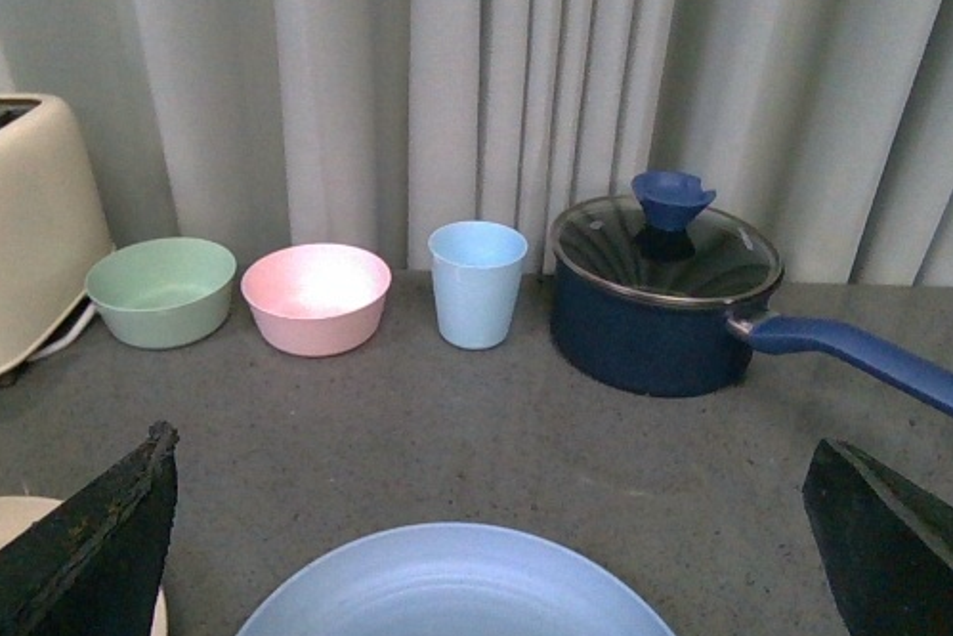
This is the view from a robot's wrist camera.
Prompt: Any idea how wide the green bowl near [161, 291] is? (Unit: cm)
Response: 11.0 centimeters

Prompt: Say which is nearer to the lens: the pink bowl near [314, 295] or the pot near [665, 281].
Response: the pot

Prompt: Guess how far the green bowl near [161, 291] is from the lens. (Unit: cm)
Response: 65.3 centimeters

